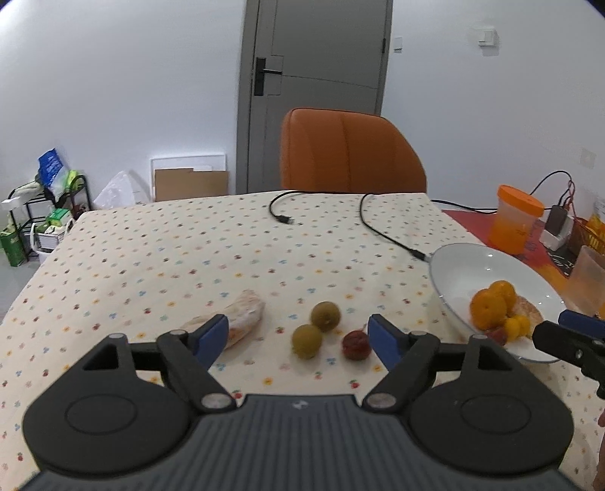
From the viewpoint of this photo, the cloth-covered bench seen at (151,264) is 30.2 cm away.
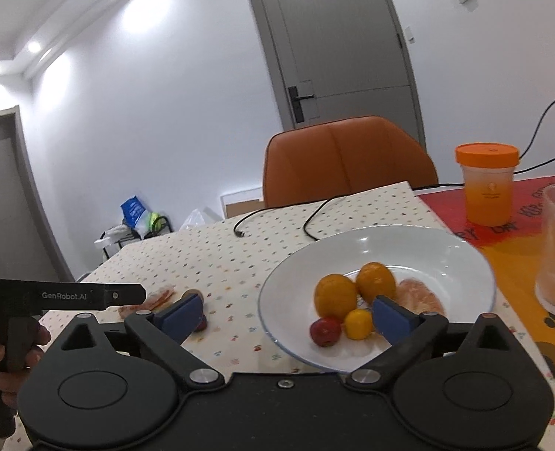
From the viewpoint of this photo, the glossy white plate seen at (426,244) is 26.2 cm away.
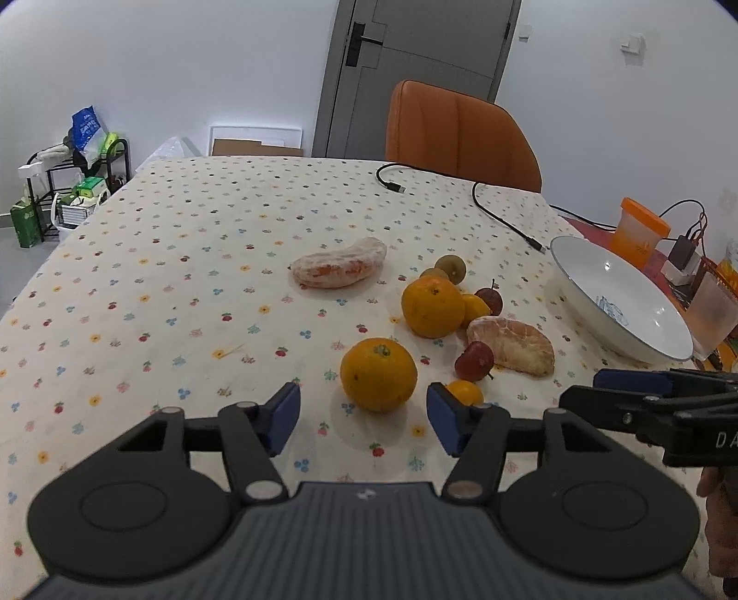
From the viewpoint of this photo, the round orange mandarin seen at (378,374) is 16.3 cm away.
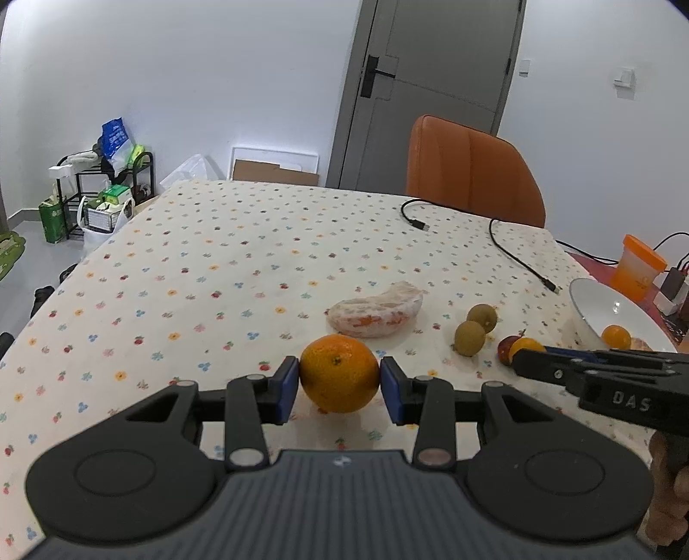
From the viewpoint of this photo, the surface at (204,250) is 28.6 cm away.
